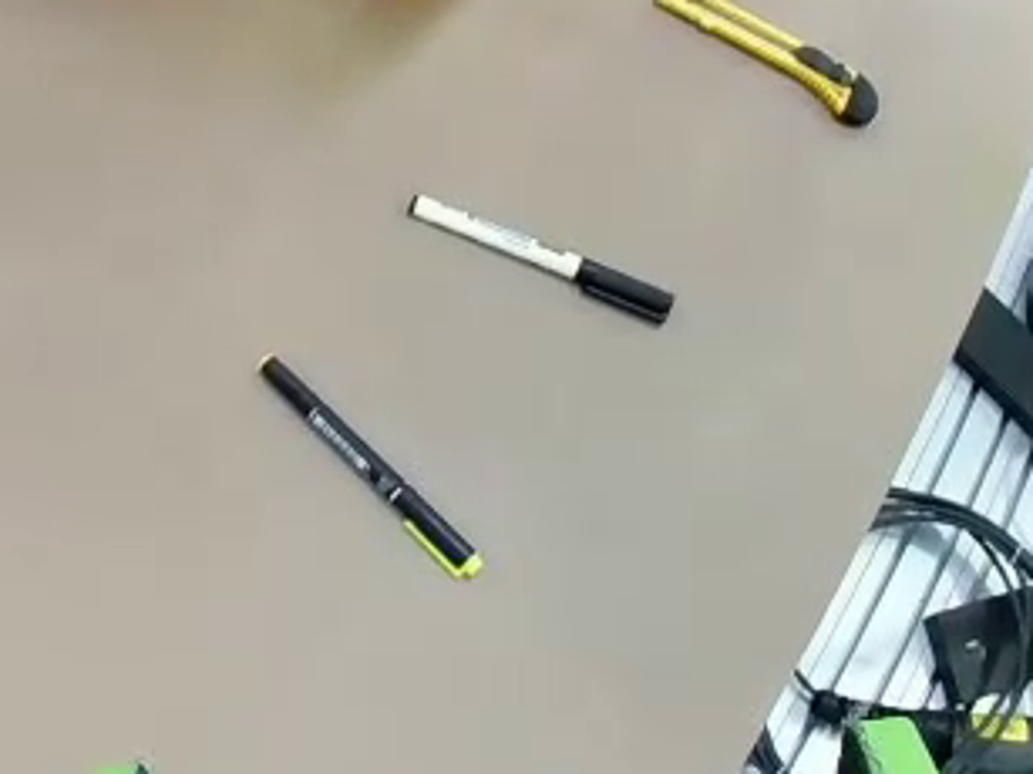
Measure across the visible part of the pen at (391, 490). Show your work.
True size ≈ 13.3 cm
Edge pixels: (263, 362), (475, 574)
Size in pixels = sqrt((475 - 263)^2 + (574 - 362)^2) = 300 px
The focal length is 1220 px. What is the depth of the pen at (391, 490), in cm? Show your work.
Depth = focal length * true size / size in pixels = 1220 * 13.3 / 300 = 54.1 cm
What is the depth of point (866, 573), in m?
0.706
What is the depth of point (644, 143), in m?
0.634
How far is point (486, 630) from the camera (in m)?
0.515
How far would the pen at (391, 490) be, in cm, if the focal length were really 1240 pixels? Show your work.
Depth = focal length * true size / size in pixels = 1240 * 13.3 / 300 = 55.0 cm
